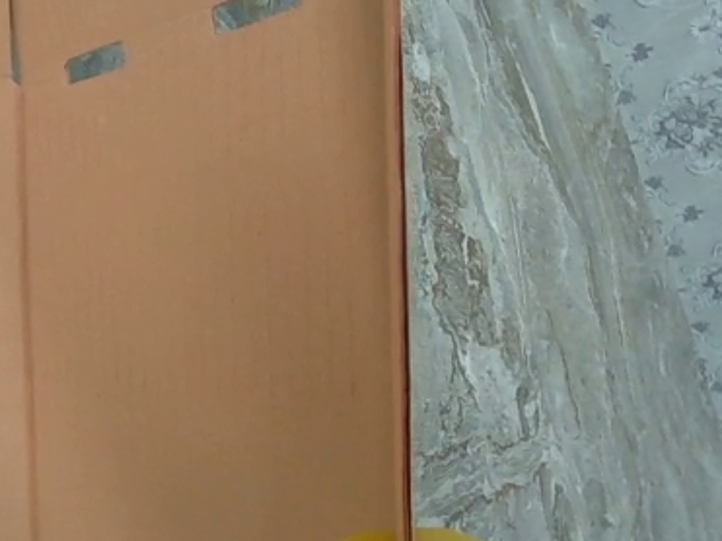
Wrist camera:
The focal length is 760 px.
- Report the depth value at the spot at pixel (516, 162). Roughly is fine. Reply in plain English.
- Roughly 38 centimetres.
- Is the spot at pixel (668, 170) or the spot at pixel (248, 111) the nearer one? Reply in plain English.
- The closer one is the spot at pixel (248, 111).
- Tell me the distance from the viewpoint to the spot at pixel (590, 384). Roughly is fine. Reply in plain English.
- It's about 41 centimetres away.
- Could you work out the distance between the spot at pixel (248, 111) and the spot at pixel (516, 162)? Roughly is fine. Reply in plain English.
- Just about 27 centimetres.
